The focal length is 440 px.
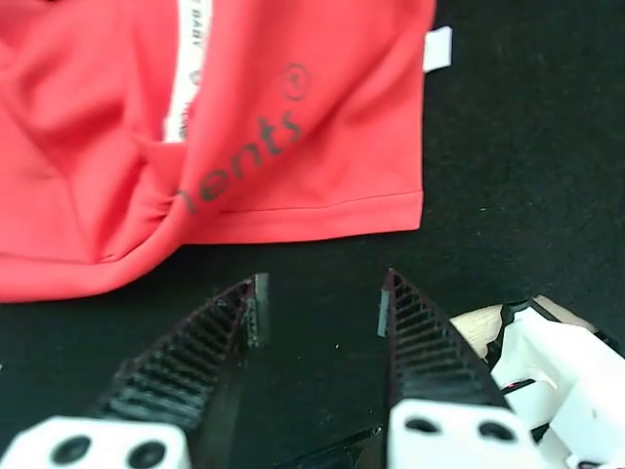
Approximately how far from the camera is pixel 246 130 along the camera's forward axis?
17.6 centimetres

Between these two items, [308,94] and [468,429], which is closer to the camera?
[468,429]

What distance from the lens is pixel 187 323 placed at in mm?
107

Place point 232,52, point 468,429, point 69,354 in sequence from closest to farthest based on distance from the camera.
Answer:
point 468,429
point 232,52
point 69,354

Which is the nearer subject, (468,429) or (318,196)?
(468,429)

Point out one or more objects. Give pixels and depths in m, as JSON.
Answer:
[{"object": "red shirt", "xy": [245, 117], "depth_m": 0.174}]

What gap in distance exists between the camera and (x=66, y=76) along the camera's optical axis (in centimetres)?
17.3

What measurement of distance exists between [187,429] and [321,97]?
0.457ft

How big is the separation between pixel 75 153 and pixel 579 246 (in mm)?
235

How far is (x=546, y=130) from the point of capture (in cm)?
19.5

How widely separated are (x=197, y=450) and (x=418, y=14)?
0.561ft

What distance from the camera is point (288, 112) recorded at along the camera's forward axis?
7.08 inches

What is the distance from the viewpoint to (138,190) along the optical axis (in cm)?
18.7

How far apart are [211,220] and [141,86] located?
0.061m

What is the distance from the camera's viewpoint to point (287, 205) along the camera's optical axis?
0.202 meters

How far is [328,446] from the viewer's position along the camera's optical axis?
0.254 m

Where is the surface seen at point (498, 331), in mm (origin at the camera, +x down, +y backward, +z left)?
(51, -233, -97)

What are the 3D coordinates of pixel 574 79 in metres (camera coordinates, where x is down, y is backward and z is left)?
(-0.065, -0.188, -0.111)
